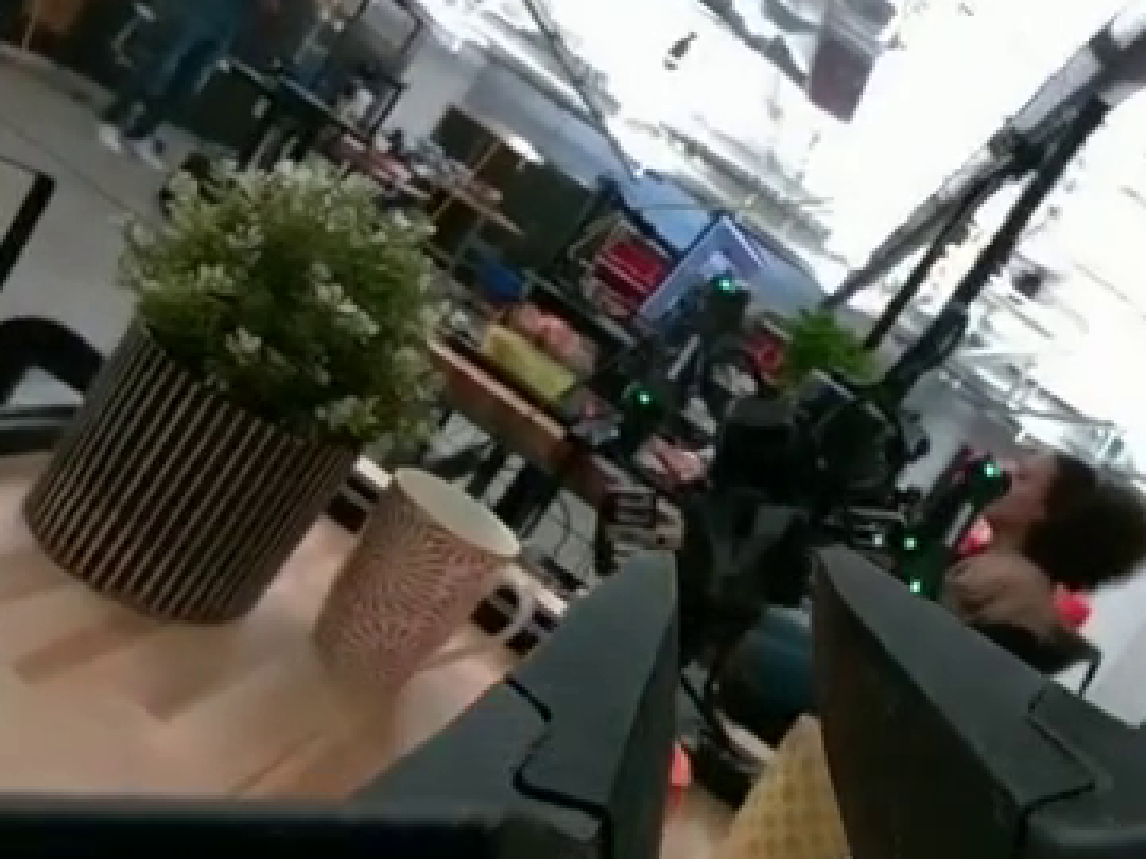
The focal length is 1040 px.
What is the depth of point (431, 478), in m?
0.629
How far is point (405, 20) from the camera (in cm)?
544.2
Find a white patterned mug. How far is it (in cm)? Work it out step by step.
Position in the image: (434, 555)
Opposite edges: (387, 683), (483, 507)
Size in the image = √((483 - 387)² + (683 - 507)²) = 200 px
Physical size ≈ 11.6 cm
Depth = focal length · physical size / size in the image = 1040 · 11.6 / 200 = 60.3 cm
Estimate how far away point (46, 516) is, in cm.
50.5
